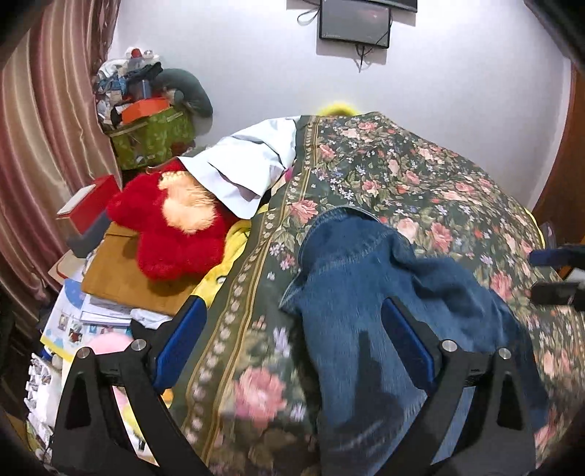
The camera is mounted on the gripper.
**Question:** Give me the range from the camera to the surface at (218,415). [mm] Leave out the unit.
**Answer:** 144

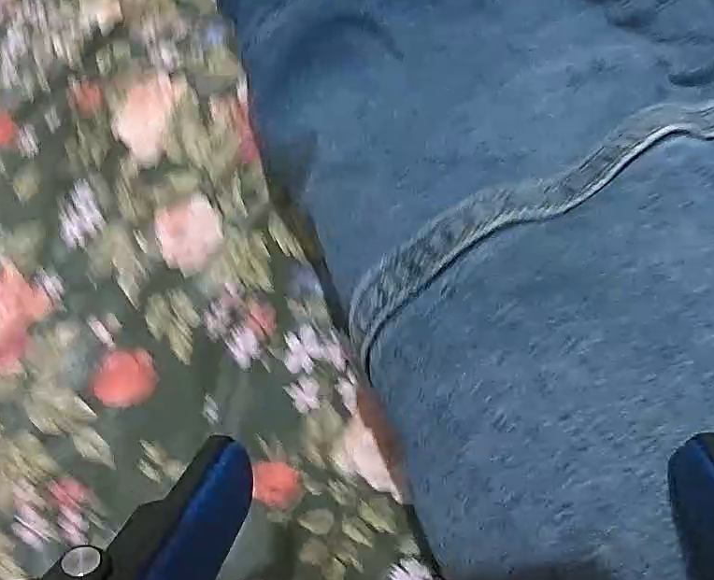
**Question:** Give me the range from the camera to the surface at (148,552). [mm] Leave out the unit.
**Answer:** 76

